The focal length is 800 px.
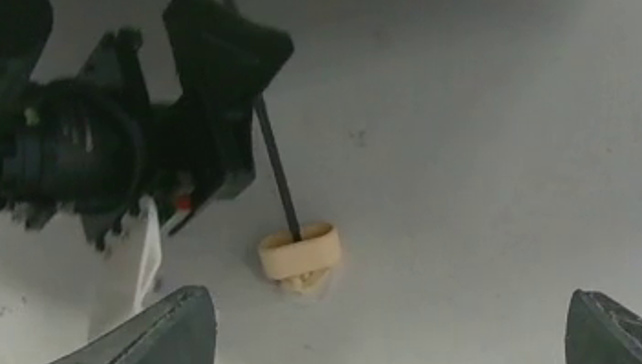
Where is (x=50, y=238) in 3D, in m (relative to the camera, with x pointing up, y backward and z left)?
(-0.043, -0.617, 0.200)

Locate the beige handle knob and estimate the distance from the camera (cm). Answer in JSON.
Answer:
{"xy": [299, 253], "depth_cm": 55.9}

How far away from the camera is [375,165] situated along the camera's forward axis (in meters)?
0.593

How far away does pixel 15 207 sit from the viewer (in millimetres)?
346

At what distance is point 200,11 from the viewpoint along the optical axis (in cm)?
38.6

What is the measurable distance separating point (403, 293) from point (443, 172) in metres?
0.098

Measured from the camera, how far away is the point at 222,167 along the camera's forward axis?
0.356 metres

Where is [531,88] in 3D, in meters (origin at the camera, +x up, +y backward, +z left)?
(0.072, -0.600, -0.163)

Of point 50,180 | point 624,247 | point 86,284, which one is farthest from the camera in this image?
point 86,284

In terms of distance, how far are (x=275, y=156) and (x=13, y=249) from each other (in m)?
0.207

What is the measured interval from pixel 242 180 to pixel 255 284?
215 millimetres

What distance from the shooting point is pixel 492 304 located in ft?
1.702

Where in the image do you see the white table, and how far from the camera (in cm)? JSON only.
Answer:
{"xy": [588, 77], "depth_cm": 59.5}

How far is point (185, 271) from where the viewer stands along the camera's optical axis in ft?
1.900

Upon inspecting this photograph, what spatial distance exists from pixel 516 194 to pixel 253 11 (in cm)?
28.6

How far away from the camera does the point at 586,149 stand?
0.564 m

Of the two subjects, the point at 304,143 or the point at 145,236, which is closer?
the point at 145,236

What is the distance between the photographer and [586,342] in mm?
127
